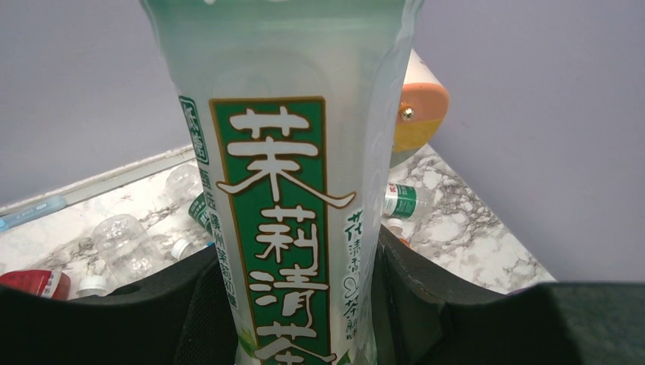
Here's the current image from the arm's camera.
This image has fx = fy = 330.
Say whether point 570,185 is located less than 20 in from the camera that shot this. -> No.
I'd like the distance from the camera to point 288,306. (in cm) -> 8.3 cm.
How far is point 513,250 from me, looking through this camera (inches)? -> 27.2 in.
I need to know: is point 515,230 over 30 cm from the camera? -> Yes.
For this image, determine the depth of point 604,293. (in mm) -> 34 mm.
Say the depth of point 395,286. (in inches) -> 3.3 in.
